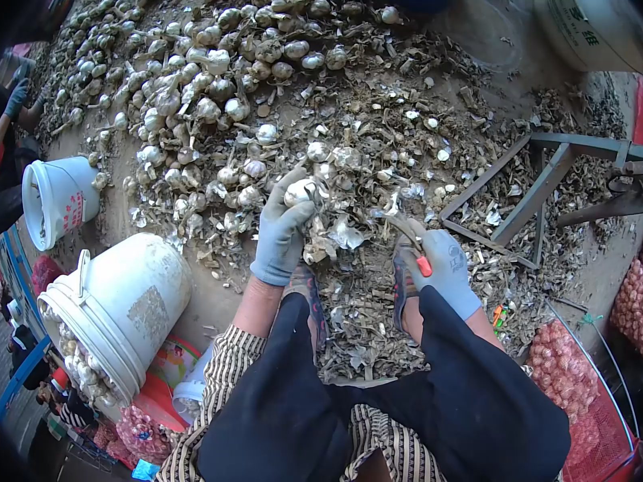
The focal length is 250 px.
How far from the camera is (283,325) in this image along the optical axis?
0.303 metres

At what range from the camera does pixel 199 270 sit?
2.010 feet

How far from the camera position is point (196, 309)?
26.98 inches

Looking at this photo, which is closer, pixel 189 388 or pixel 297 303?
pixel 297 303

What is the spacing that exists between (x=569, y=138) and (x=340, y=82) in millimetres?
460

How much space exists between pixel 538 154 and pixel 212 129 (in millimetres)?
750

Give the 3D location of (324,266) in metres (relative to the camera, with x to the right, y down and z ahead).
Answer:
(0.007, 0.058, 0.552)

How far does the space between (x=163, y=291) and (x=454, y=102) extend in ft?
2.547

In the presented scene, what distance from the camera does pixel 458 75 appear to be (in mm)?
381

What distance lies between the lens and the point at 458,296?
1.061 feet

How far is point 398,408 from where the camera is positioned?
0.291 metres

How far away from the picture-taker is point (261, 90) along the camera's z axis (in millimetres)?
424

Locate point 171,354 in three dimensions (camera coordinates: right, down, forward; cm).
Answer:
(-51.2, 38.0, 66.2)

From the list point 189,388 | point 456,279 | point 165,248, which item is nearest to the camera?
point 456,279

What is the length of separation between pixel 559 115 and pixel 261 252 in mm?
745

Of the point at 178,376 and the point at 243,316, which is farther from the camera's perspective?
the point at 178,376

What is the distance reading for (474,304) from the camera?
33.1cm

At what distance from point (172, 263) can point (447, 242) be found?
62.4 centimetres

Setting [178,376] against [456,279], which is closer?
[456,279]

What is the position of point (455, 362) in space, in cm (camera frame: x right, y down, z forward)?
(15.6, 14.4, 23.4)

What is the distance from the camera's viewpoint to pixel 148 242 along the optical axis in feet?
1.749

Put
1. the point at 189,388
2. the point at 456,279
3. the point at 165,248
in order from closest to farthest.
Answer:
the point at 456,279 → the point at 189,388 → the point at 165,248

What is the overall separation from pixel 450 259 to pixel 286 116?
403mm
